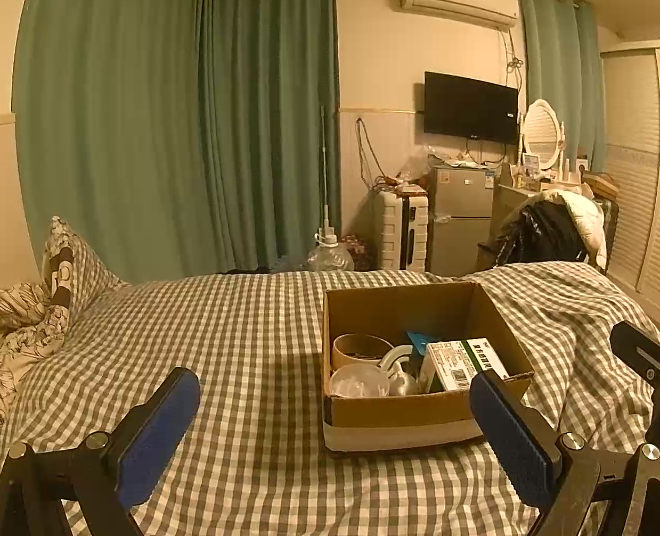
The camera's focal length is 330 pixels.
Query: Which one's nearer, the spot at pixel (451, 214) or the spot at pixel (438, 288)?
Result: The spot at pixel (438, 288).
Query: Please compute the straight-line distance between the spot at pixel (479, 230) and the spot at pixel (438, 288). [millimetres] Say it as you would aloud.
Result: One thousand six hundred seventy-three millimetres.
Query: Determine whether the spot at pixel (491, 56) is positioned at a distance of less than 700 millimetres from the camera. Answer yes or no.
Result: No.
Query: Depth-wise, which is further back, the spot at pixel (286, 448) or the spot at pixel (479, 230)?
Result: The spot at pixel (479, 230).
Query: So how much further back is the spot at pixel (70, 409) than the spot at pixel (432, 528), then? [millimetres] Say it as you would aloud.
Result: Ninety millimetres.
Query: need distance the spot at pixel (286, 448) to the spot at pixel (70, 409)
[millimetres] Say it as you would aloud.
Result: Three hundred eleven millimetres.
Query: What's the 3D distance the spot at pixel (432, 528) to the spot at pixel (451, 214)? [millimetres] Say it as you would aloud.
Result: One thousand eight hundred twenty-six millimetres.
